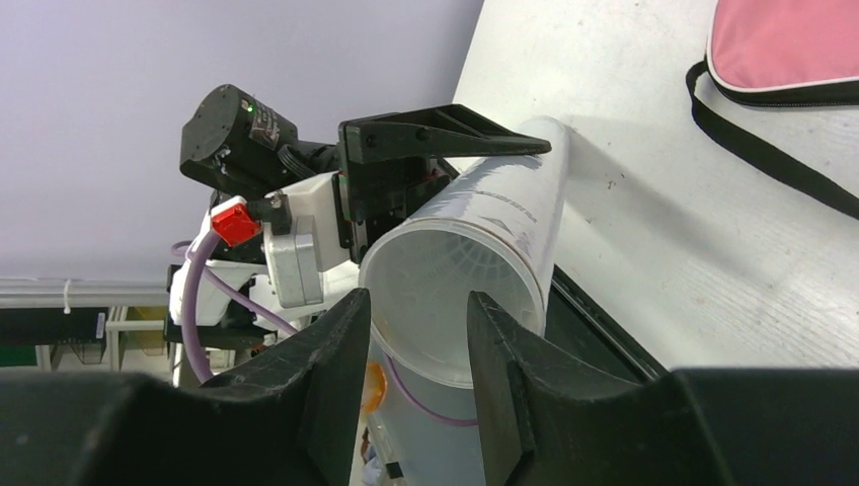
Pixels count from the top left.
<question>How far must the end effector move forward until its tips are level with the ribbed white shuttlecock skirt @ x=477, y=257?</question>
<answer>Around 0.048 meters forward.</answer>
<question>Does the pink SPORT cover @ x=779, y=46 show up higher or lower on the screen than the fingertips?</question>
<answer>The pink SPORT cover @ x=779, y=46 is higher in the photo.</answer>
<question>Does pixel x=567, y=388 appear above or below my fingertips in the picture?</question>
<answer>In the picture, pixel x=567, y=388 is below the fingertips.</answer>
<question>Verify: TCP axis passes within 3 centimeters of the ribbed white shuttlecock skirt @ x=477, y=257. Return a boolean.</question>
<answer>False</answer>
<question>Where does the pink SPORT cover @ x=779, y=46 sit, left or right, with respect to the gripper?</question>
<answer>I'm going with right.</answer>
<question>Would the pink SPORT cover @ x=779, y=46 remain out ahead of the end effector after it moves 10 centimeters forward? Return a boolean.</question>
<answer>True</answer>
